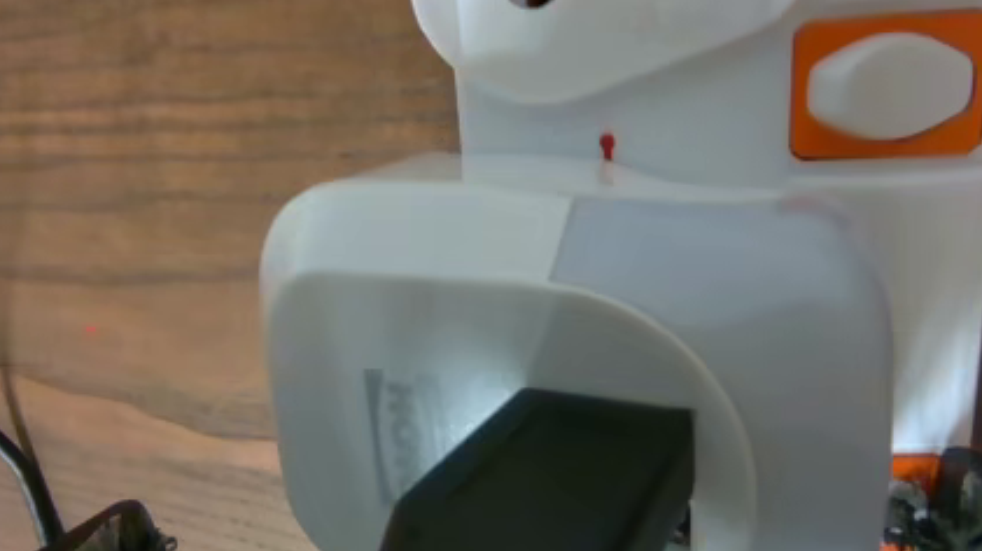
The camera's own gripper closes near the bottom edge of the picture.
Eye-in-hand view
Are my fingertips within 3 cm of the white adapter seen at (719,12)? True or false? False
